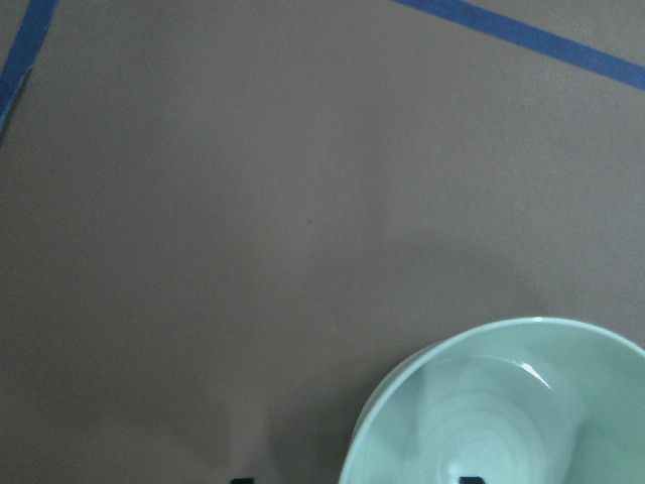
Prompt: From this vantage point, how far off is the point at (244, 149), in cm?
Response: roughly 17.7 cm

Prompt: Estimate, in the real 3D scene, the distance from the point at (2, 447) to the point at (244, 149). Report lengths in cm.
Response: roughly 13.5 cm

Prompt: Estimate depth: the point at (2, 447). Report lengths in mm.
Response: roughly 161 mm

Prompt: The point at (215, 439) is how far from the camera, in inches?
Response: roughly 6.6 in

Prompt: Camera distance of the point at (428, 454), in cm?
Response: roughly 17.1 cm

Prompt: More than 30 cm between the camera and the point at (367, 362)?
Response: no

